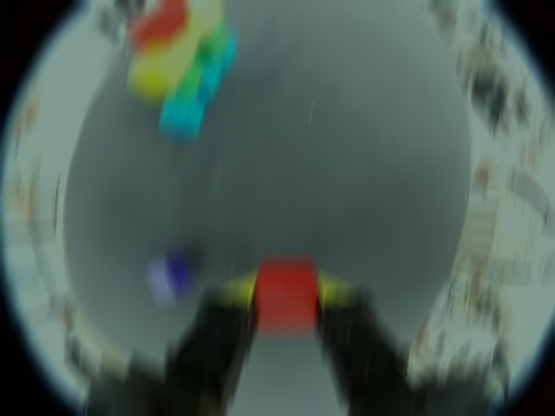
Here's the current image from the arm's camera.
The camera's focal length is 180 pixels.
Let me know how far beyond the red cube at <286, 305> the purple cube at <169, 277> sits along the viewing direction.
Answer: Roughly 36 mm farther from the camera.
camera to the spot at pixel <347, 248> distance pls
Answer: Somewhere near 147 mm.
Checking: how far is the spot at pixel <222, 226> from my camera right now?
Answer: About 150 mm.
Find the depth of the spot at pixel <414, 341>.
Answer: That's 144 mm.
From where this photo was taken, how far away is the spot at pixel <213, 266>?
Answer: Approximately 151 mm.
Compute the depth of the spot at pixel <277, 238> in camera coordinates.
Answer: The spot at pixel <277, 238> sits about 149 mm away.
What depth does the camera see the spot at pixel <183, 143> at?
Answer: Looks like 150 mm.
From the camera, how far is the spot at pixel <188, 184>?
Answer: That's 151 mm.
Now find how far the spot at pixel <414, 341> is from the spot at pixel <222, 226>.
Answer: Just about 267 mm.
